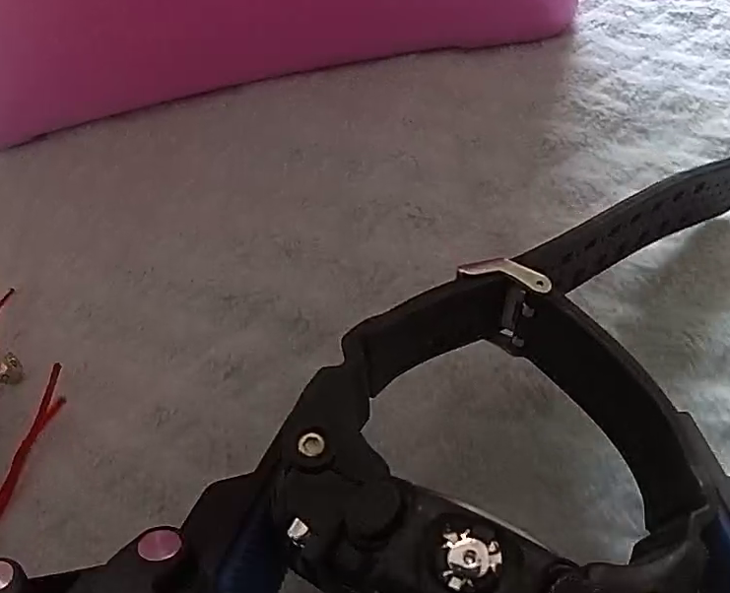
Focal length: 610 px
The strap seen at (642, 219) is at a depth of 128 millimeters.
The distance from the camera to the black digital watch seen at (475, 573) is 68 millimeters.
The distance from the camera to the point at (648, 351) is 127 millimeters.
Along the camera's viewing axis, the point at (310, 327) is 157 millimeters out.
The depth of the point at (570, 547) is 110 millimeters.
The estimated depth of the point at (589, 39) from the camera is 198 millimeters.
